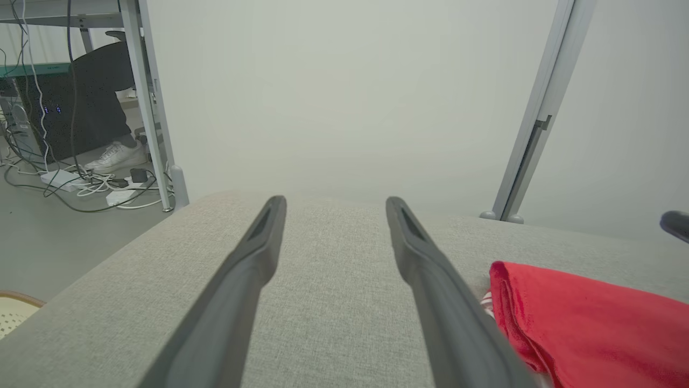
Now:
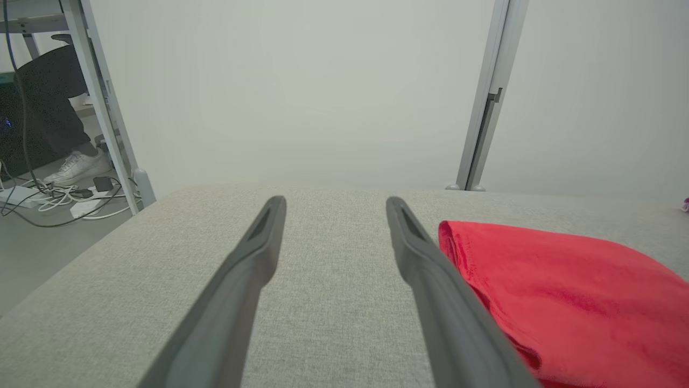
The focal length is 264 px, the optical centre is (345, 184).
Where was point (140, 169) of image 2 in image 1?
[176, 166]
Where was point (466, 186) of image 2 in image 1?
[502, 214]
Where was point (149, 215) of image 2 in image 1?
[187, 217]
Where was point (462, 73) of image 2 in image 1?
[509, 96]
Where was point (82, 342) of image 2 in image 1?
[117, 349]
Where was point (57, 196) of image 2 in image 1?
[95, 183]
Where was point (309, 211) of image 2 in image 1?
[345, 230]
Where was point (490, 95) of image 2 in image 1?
[537, 121]
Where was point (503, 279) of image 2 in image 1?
[565, 336]
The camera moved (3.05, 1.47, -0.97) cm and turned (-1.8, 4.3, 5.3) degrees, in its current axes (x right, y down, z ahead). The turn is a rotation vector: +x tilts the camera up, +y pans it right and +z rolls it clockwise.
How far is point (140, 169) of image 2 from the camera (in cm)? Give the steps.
Match in image 1: (176, 166)
Lens distortion: small
With the camera's turn undone = (176, 166) rotated by (1.8, -4.3, -5.3) degrees = (145, 174)
Disparity in x = 145 - 140 = 5 px, too small to triangulate
Depth by eye: about 85.5 cm
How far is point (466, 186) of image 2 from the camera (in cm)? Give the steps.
Match in image 1: (502, 214)
Lens distortion: small
With the camera's turn undone = (502, 214) rotated by (1.8, -4.3, -5.3) degrees = (478, 191)
Disparity in x = 478 - 466 = 12 px
Pixels from centre = 478 - 345 = 133 px
Depth = (focal length * move right - pixels from centre * move ahead) / disparity = (264 * 3.05 - 133 * (-0.97)) / 12 = (805.2 - (-129.01)) / 12 = 934.21 / 12 = 77.9 cm
